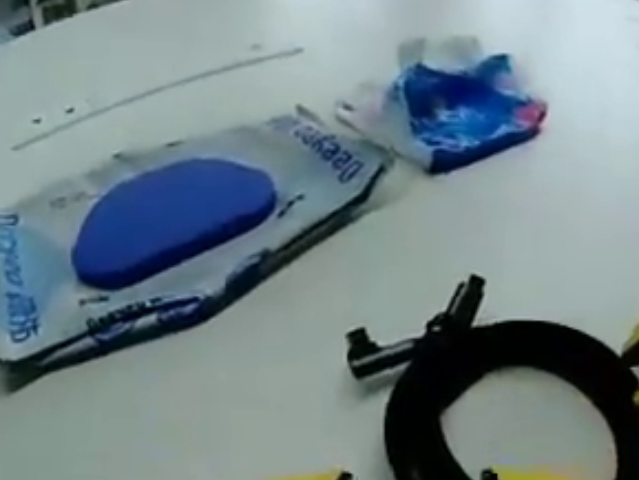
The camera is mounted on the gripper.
Point x=337, y=414 lies at roughly 15.5 centimetres from the camera.
From the look of it, point x=589, y=200 is 25.1 centimetres from the camera.
The real-world distance between point x=180, y=465 and point x=390, y=419 is approximately 7.4 centimetres.
The depth of point x=135, y=266 exceeds that of point x=180, y=465 by 6.0 centimetres.
